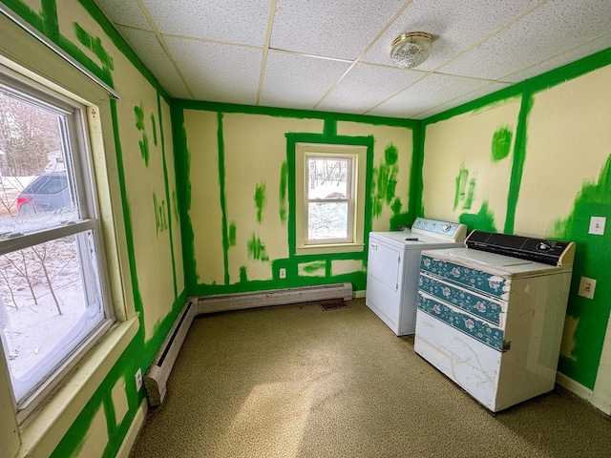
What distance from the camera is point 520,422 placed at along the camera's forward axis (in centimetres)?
150

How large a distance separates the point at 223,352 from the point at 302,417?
947 millimetres

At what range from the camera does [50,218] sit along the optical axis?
3.26 feet

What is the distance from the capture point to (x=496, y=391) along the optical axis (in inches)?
59.6

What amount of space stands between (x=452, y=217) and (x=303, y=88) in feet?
6.77

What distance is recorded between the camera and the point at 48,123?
1006 millimetres

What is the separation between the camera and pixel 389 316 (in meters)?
2.55

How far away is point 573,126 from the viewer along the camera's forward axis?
1.65 m

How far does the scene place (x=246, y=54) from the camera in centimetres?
160

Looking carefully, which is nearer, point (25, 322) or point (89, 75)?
point (25, 322)

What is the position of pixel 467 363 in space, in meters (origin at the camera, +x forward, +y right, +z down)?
(1.68, 1.14, 0.94)

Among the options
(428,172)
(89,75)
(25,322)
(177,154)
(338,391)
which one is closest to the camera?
(25,322)

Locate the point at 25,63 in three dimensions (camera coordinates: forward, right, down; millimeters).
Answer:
(770, -898, -531)

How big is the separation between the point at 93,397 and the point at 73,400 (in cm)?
20

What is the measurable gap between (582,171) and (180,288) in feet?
11.4

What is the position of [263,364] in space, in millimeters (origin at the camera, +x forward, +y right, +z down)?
(2014, -356, 1133)

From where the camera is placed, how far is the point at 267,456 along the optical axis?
1.30 m

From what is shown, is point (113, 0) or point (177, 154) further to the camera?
point (177, 154)

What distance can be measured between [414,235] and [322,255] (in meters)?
1.14

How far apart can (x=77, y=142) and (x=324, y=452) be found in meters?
2.04

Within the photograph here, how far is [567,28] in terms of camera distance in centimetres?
129

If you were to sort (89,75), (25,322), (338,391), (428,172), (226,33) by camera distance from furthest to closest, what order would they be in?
(428,172) > (338,391) > (226,33) > (89,75) > (25,322)

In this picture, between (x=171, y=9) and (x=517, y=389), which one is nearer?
(x=171, y=9)
